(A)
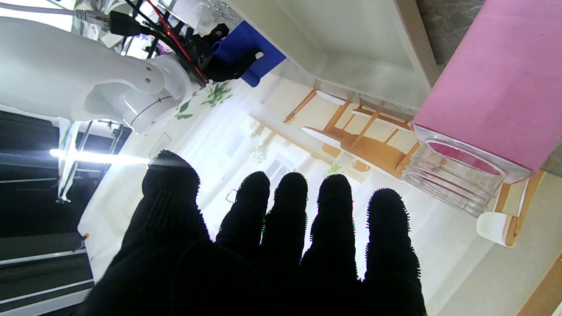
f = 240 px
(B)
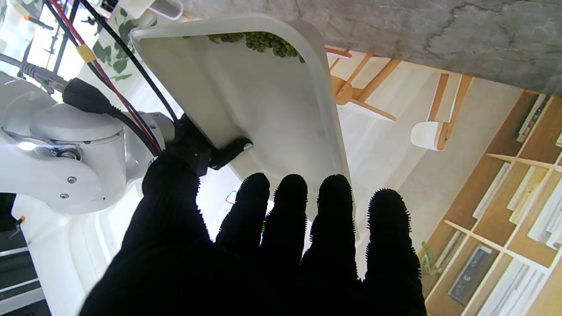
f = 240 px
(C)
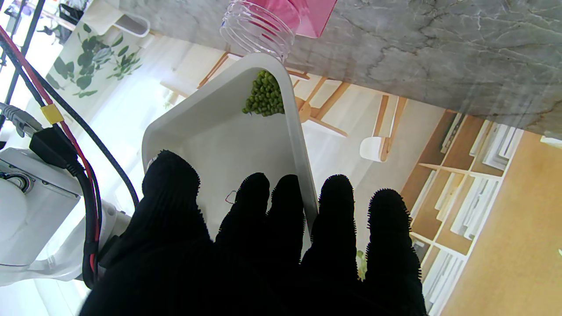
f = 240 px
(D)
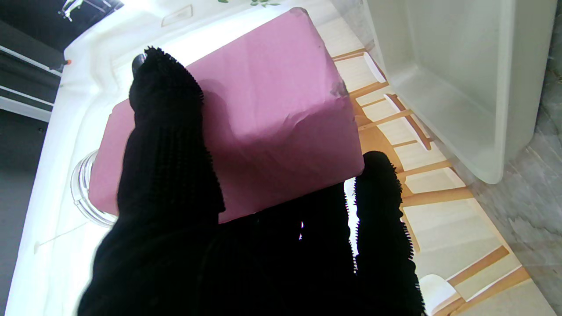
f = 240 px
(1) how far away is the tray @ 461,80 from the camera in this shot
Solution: 9.7 inches
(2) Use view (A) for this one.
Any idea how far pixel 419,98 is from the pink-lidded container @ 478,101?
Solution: 6.7 inches
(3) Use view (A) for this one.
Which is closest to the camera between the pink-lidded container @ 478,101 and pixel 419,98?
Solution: the pink-lidded container @ 478,101
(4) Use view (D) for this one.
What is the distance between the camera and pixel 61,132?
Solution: 31.9 inches
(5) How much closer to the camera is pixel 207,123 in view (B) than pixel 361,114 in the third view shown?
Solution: 5.8 inches
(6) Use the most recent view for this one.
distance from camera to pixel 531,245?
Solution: 10.4 inches
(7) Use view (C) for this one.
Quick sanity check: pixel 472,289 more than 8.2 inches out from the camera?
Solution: yes
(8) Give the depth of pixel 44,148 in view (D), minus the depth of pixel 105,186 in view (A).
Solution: -15.7 inches
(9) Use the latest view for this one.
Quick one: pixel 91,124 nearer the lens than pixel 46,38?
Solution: yes
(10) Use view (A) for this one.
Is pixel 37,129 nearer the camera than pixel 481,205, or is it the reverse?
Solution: pixel 481,205
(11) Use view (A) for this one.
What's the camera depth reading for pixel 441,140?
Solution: 5.1 inches
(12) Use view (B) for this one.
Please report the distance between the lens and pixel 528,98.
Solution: 13.1 inches
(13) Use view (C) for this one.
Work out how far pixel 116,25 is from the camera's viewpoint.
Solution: 37.8 inches
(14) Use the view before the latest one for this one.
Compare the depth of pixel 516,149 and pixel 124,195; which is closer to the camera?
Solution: pixel 516,149
